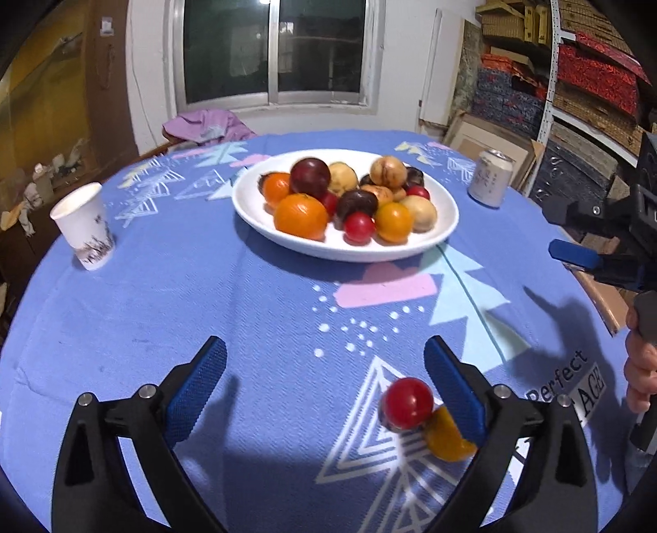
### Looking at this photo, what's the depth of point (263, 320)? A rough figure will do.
18 centimetres

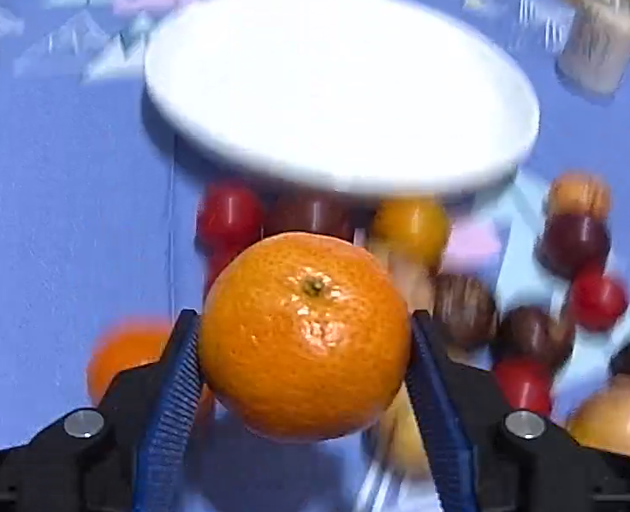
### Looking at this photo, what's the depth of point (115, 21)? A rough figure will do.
39 centimetres

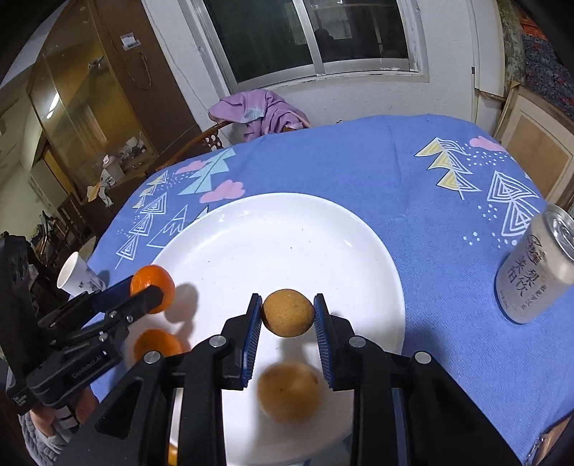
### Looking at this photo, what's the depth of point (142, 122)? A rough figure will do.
79 centimetres

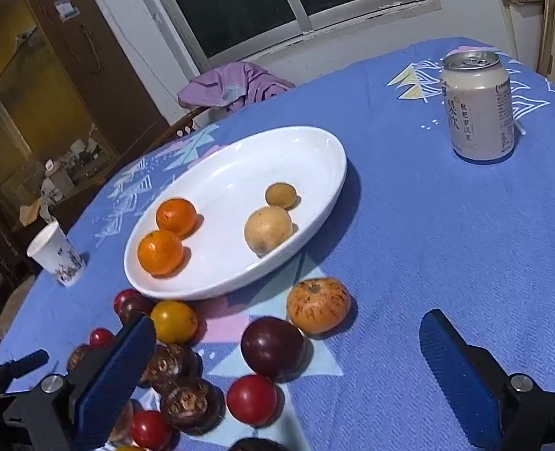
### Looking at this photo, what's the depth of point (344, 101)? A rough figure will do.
47 centimetres

